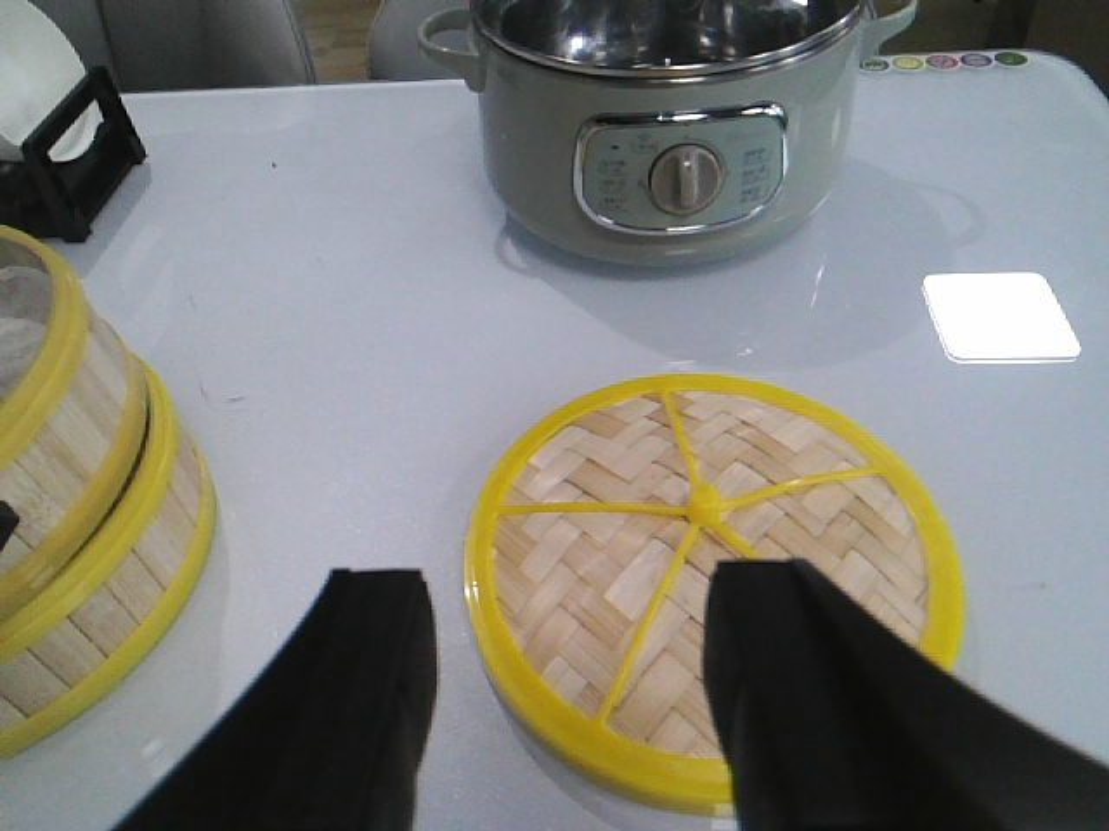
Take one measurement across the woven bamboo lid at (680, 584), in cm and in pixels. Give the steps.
Physical size ≈ 21.8 cm
Edge pixels: (503, 698), (889, 450)
Size in the image = √((889 − 503)² + (698 − 450)²) = 459 px
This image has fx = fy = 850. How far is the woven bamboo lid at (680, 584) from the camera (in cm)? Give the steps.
Distance = focal length × physical size ÷ size in the image = 850 × 21.8 ÷ 459 = 40.4 cm
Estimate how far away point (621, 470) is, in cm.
40.4
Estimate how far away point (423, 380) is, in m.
0.501
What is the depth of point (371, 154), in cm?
68.3
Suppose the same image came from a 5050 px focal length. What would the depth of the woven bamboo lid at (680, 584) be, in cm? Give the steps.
Distance = focal length × physical size ÷ size in the image = 5050 × 21.8 ÷ 459 = 239.8 cm
